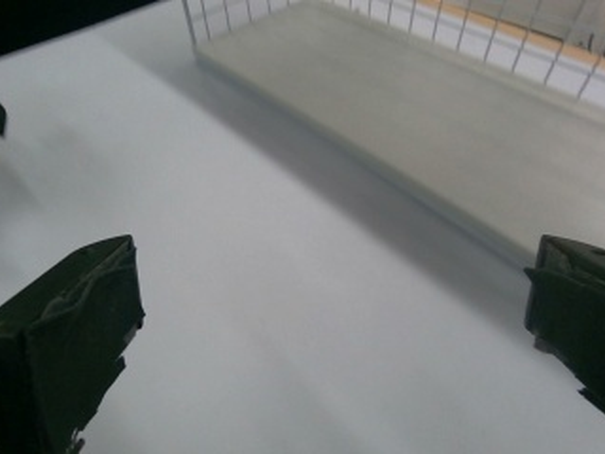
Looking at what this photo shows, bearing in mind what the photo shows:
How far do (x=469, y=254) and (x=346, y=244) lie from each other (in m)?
0.071

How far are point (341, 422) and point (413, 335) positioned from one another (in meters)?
0.056

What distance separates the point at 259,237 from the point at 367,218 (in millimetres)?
68

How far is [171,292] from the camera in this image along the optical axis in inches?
9.11

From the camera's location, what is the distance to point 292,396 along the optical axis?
7.63 inches

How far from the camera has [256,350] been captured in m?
0.208

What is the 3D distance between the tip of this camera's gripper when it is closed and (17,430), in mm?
76

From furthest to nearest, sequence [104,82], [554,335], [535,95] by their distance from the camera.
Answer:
[104,82]
[535,95]
[554,335]

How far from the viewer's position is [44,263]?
246 millimetres

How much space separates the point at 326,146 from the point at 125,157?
14.9 cm

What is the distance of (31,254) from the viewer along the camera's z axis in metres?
0.251

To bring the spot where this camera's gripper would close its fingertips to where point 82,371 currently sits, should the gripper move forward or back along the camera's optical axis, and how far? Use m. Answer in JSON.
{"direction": "back", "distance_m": 0.044}

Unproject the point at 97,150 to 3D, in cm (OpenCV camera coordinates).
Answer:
(-15.7, -5.9, 31.0)

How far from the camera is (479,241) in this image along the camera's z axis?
0.242 metres

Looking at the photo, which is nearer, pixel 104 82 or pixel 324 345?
pixel 324 345

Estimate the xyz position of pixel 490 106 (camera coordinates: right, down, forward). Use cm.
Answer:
(13.7, -8.7, 29.9)

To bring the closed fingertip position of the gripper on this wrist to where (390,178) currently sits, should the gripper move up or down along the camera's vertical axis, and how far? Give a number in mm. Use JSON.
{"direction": "up", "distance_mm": 38}

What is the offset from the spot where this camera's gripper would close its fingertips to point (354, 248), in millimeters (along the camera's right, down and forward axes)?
(24, 6, 132)

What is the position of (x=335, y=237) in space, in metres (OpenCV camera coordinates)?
(0.020, 0.006, 0.251)

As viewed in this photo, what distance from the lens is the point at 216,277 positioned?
0.775 feet

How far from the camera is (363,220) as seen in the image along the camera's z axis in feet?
0.847

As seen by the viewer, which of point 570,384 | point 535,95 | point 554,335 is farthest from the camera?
point 535,95

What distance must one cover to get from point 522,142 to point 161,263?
0.245 meters

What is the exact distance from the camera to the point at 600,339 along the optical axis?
0.239 ft

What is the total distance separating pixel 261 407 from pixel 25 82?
376 millimetres

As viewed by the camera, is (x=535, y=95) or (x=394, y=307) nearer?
(x=394, y=307)

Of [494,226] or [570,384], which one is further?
[494,226]
